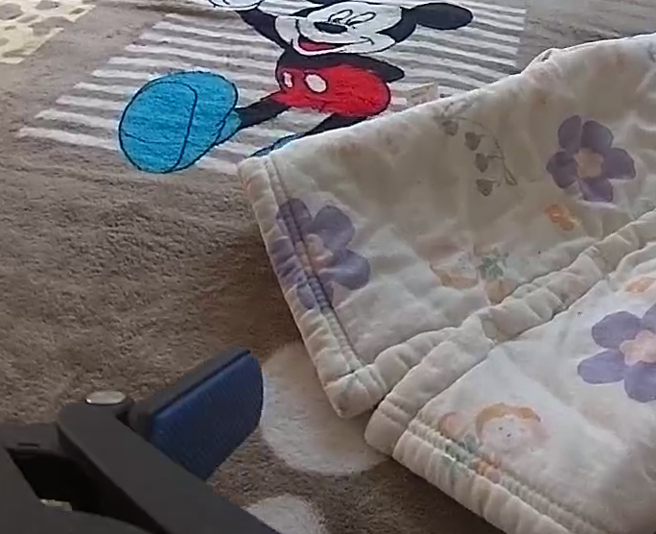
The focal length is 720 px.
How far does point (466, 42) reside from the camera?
0.554 metres

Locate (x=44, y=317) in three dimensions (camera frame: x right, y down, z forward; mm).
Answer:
(-138, 26, 325)

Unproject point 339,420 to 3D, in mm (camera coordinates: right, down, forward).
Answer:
(3, 63, 290)

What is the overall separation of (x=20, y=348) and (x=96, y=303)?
4.4 cm

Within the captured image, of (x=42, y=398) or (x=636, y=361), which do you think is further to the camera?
(x=42, y=398)

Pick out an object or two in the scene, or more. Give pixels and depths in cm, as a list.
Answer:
- bed (41,109): 46.6 cm

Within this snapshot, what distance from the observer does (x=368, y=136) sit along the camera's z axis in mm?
352

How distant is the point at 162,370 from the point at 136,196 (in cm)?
12.5

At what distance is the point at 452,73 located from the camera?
51.3 centimetres

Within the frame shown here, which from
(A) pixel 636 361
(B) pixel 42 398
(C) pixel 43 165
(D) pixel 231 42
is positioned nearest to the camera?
(A) pixel 636 361

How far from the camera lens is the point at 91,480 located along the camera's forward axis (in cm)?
8.6

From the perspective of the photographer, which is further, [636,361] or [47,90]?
[47,90]

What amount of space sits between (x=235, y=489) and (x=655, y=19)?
0.600 meters

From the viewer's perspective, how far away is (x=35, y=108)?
0.468m

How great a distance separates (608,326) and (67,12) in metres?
0.549

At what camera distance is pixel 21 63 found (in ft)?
1.732

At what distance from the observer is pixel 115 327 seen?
322 mm

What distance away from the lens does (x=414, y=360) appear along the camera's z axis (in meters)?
0.295
